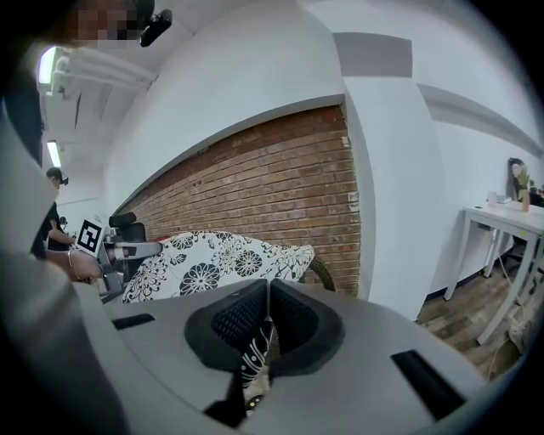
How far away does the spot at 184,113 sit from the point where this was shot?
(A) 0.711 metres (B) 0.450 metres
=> A
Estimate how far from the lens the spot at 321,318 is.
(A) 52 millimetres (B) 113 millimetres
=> A
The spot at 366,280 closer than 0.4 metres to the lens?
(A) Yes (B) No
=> B
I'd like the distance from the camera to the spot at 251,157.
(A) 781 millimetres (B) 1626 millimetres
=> A
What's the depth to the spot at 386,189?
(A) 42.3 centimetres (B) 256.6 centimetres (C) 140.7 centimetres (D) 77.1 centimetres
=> A
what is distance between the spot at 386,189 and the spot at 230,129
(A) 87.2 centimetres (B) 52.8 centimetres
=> A
